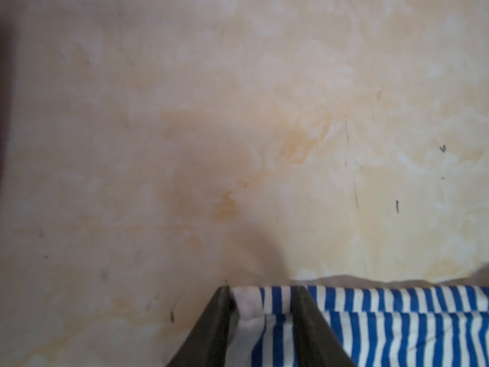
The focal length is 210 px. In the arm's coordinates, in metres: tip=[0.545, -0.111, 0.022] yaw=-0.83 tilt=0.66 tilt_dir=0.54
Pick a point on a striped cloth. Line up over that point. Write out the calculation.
Striped cloth: pixel (463, 325)
Going straight down, the gripper lands at: (258, 297)
Gap right in the picture: about 0.108 m
Gap up in the picture: about -0.017 m
Picture right, in the arm's axes = (cos(yaw), sin(yaw)) = (cos(-0.83), sin(-0.83)) = (0.675, -0.738)
Picture up, in the arm's axes = (-sin(yaw), cos(yaw)) = (0.738, 0.675)
Move = gap right * picture right + gap up * picture up = 0.108 * (0.675, -0.738) + (-0.017) * (0.738, 0.675) = (0.060, -0.091) m
New position = tip + move = (0.545, -0.111) + (0.060, -0.091) = (0.605, -0.202) m
Length of the move = sqrt(0.060^2 + (-0.091)^2) = 0.109 m
Already lined up (within 0.02 m)? 0.109 >= 0.02, so no
